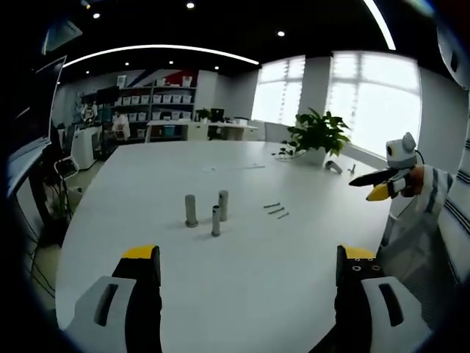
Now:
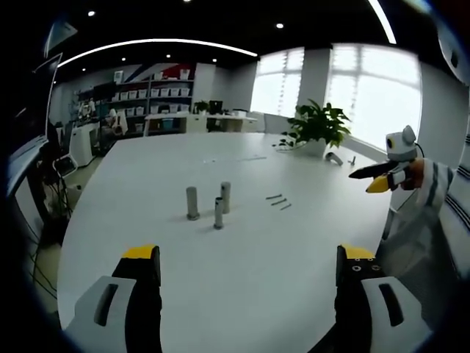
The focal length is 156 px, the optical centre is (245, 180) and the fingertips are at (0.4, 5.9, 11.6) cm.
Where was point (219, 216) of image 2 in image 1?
[217, 224]
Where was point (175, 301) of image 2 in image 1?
[175, 303]
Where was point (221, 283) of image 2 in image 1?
[217, 288]
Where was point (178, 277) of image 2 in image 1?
[176, 281]
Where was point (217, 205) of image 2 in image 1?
[215, 213]
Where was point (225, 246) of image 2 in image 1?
[222, 253]
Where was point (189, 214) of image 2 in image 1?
[188, 221]
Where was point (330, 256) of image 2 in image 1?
[329, 263]
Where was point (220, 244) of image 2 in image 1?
[219, 250]
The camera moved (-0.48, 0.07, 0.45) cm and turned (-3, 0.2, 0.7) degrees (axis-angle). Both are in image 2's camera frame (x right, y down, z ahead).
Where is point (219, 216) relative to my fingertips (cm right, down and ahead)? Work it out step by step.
Same point in image 1: (217, 224)
Lens distortion: small
Corrected for the turn = (217, 224) rotated by (3, -0.2, -0.7) degrees = (217, 216)
Disparity in x = 217 - 219 = -2 px, too small to triangulate
Depth ≈ 26.7 cm
Right of the camera ≈ -4.5 cm
Down from the camera ≈ 6.5 cm
From the fingertips = (right, down, depth) - fingertips = (-4.5, 6.5, 26.7) - (0.4, 5.9, 11.6) = (-4.9, 0.6, 15.1) cm
Between the fingers? no
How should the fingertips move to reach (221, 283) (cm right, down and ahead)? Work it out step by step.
Same point in image 1: (217, 288)
Lens distortion: too large to triangulate
Depth ≈ 17.8 cm
Right of the camera ≈ -3.3 cm
Down from the camera ≈ 14.2 cm
From the fingertips = (right, down, depth) - fingertips = (-3.3, 14.2, 17.8) - (0.4, 5.9, 11.6) = (-3.7, 8.3, 6.2) cm
Between the fingers? no
